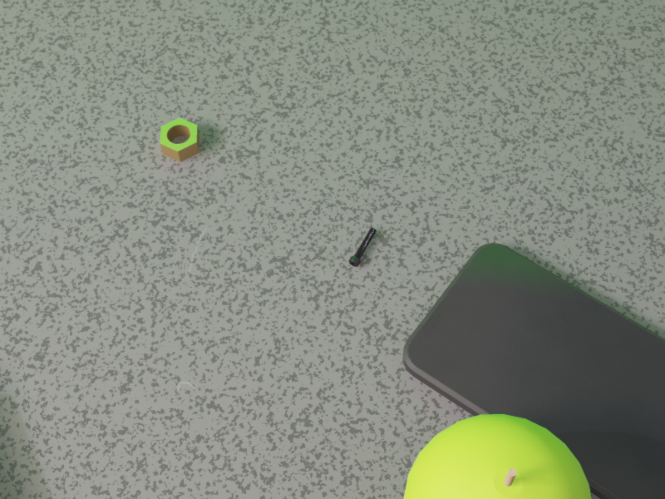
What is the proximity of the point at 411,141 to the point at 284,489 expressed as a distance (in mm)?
166

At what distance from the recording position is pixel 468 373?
1.280ft

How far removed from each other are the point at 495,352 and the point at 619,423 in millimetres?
53

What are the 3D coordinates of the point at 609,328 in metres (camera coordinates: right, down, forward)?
(0.108, 0.031, 0.398)

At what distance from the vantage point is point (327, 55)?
1.582 ft

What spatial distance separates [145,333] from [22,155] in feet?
0.36

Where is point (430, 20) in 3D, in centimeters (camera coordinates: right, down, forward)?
(4.7, -11.1, 49.2)

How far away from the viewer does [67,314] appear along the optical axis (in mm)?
415

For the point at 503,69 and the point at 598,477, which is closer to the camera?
the point at 598,477

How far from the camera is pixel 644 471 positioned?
0.37m

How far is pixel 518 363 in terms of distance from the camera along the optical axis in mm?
392

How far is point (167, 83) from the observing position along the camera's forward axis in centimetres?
47.5

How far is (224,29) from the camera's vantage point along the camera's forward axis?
49.1cm

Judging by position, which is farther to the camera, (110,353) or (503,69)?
(503,69)

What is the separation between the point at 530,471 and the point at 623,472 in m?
0.07

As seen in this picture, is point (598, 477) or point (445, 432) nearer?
point (445, 432)

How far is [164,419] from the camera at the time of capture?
1.285 feet
